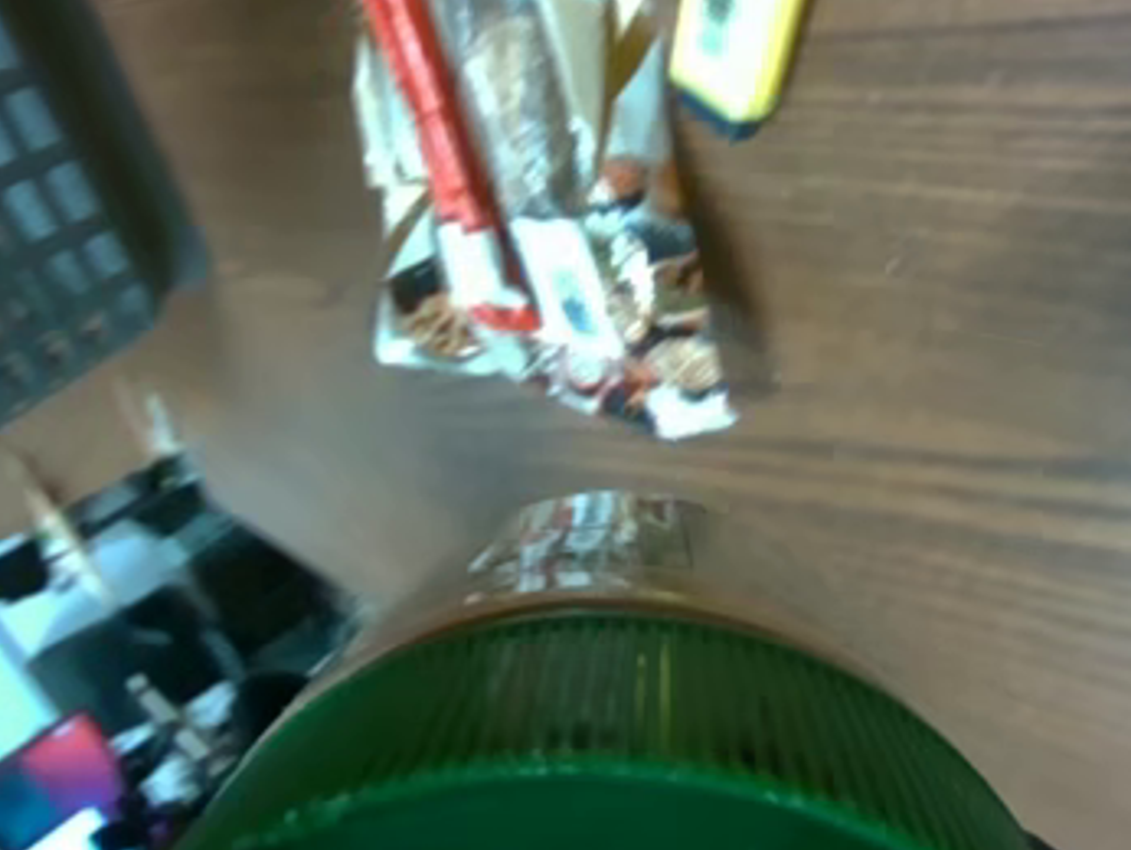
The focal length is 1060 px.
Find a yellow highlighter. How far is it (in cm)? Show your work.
Pixel: (759, 27)
Opposite edges: (681, 1), (795, 29)
Span in pixels = sqrt((795 - 681)**2 + (29 - 1)**2) = 117 px
Actual span ~ 2.5 cm
Distance = focal length * actual span / span in pixels = 1060 * 2.5 / 117 = 22.6 cm
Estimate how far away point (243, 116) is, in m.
0.451
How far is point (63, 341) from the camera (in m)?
0.557
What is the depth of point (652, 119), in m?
0.258
